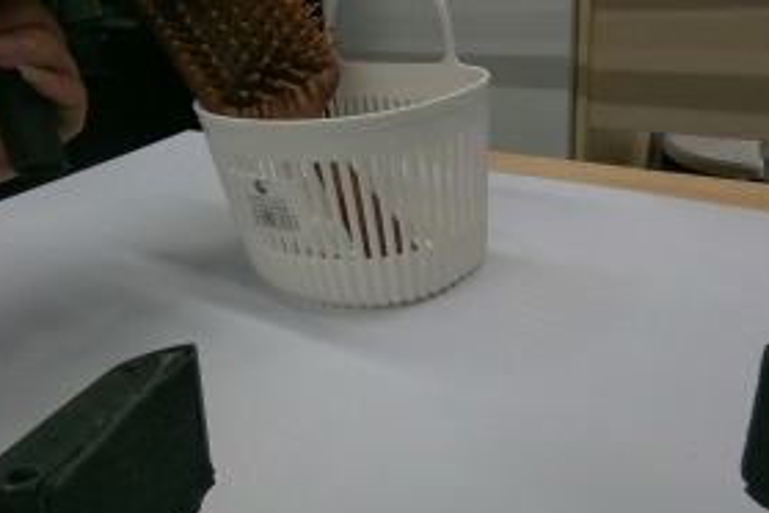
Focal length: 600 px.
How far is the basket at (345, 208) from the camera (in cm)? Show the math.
True size ≈ 13.9 cm
Edges: (210, 154), (486, 154)
Size in the image = 486 - 210 = 276 px
Distance from the camera = focal length × true size / size in the image = 600 × 13.9 / 276 = 30.2 cm
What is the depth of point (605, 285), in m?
0.32
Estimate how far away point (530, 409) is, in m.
0.24
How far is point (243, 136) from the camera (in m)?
0.27
